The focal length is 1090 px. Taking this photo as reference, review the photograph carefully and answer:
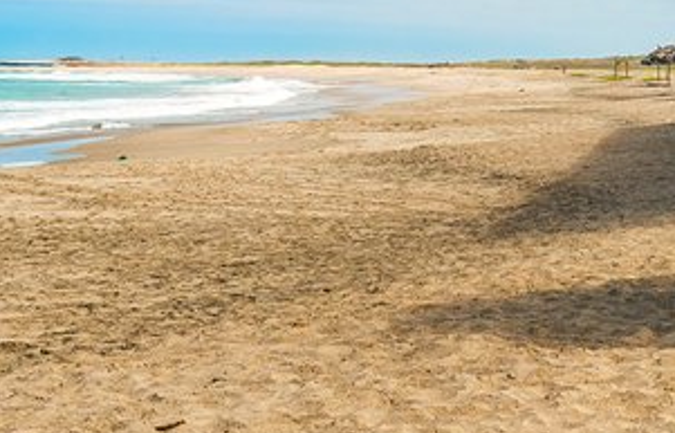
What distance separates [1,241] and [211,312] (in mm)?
4208

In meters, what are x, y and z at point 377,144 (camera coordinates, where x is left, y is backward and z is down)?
(-0.79, -20.77, -1.38)

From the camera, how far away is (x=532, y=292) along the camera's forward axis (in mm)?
7785

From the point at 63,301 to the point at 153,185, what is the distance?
23.3 ft

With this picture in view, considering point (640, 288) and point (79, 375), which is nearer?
point (79, 375)

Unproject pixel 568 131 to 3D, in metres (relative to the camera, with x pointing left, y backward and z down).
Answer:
(-4.61, -21.28, -1.70)

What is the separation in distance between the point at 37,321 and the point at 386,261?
3046mm

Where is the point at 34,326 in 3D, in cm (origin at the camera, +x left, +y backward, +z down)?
(208, -779, 75)

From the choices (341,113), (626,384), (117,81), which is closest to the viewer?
(626,384)

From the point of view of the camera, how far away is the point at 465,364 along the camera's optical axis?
618 centimetres

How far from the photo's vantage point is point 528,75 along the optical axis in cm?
6542

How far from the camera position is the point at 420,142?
20.8 meters

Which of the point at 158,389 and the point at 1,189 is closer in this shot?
the point at 158,389

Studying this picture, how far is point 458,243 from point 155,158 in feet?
34.7

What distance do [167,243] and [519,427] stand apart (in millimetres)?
6461

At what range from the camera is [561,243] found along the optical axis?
9.66m

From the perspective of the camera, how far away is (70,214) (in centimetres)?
1304

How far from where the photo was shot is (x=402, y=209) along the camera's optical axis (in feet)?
41.4

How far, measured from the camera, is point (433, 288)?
8249 mm

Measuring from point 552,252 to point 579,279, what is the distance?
1.18 meters

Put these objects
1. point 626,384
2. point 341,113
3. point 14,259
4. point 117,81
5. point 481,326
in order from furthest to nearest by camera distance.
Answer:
1. point 117,81
2. point 341,113
3. point 14,259
4. point 481,326
5. point 626,384

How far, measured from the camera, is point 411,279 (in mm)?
8674
